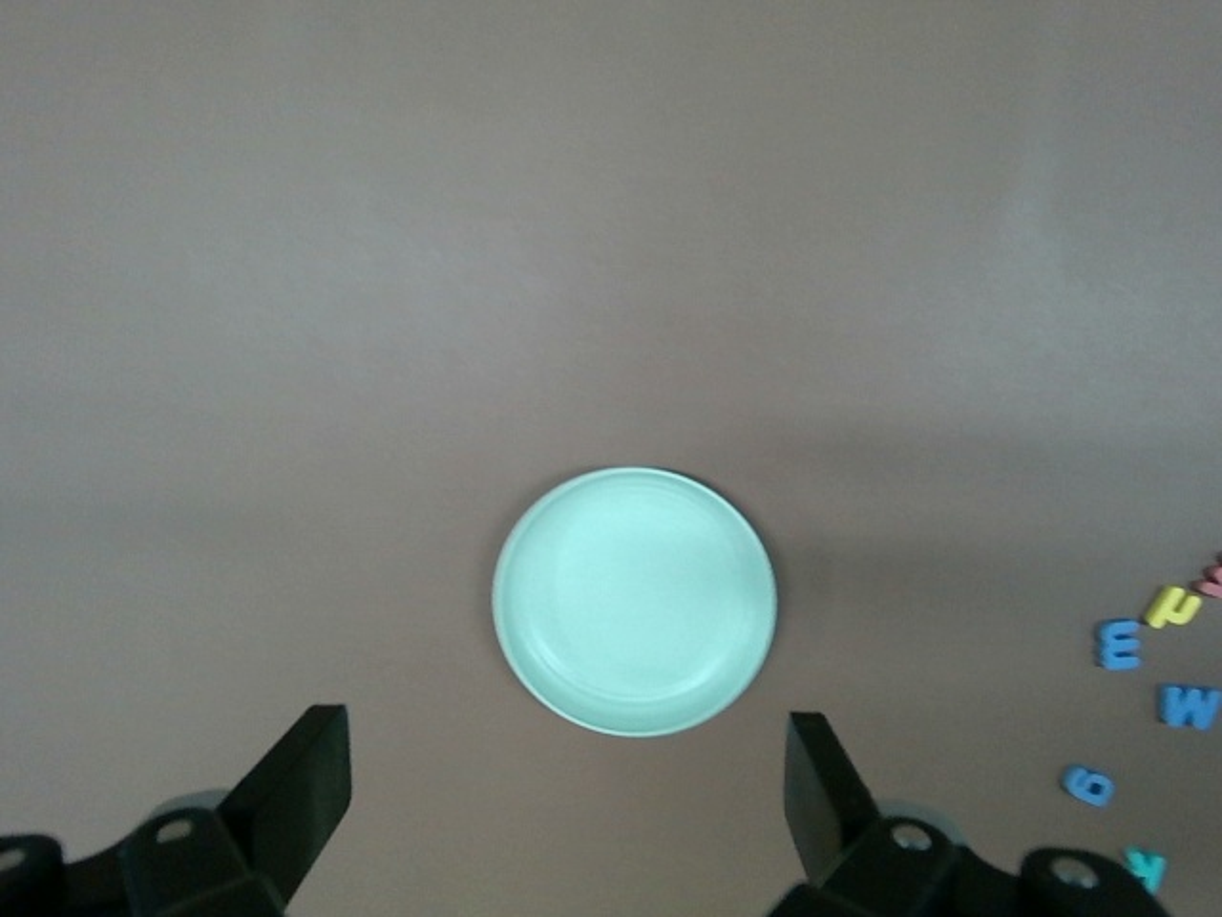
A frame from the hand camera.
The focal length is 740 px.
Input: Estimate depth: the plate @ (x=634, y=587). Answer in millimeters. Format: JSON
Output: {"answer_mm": 547}
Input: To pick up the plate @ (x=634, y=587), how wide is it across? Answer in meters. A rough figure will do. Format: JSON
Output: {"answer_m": 0.20}
